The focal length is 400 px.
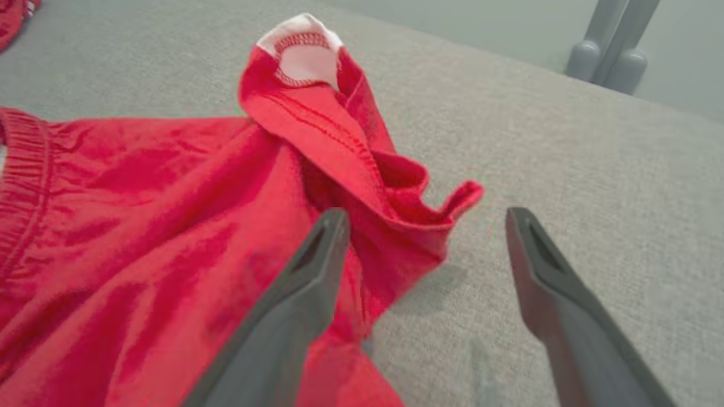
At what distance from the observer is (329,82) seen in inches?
6.60

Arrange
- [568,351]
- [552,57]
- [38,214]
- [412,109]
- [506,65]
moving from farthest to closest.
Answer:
[552,57] → [506,65] → [412,109] → [38,214] → [568,351]

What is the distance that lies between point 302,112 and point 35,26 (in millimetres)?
361

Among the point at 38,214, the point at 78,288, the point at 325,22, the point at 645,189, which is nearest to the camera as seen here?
the point at 78,288

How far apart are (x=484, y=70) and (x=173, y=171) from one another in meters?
0.228

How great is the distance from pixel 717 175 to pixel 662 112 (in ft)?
0.232

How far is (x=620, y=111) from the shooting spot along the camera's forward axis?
0.270m

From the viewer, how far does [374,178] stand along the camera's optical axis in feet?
0.434

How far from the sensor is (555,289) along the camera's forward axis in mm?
75

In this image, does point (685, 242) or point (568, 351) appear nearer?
point (568, 351)

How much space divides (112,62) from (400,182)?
288 millimetres

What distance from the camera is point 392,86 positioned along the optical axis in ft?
0.935

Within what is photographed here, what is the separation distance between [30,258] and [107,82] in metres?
0.170

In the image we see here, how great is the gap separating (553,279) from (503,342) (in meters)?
0.105

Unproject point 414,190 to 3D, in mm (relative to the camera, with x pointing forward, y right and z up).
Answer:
(131, 18, 4)

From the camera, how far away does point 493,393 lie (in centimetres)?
15.9

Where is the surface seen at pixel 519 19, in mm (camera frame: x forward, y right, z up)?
(564, 236, 277)

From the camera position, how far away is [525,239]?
0.090m

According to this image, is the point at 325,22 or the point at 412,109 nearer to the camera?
the point at 412,109

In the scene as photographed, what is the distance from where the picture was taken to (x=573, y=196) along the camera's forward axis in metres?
0.215

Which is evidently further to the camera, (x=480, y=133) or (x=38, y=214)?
(x=480, y=133)

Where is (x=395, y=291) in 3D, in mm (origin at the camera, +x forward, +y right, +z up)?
(168, 14, -37)

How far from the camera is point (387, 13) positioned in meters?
0.686
